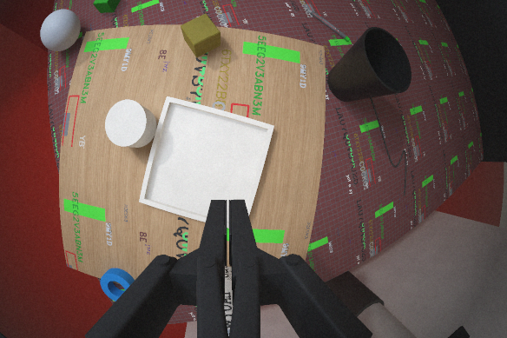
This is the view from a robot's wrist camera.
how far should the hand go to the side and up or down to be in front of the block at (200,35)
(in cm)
left 3.4, then up 14.2
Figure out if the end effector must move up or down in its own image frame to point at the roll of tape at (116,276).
down
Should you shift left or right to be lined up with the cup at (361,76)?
right
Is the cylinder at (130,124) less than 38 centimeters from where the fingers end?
yes
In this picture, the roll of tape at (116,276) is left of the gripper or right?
left
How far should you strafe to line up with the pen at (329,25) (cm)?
right 17.1
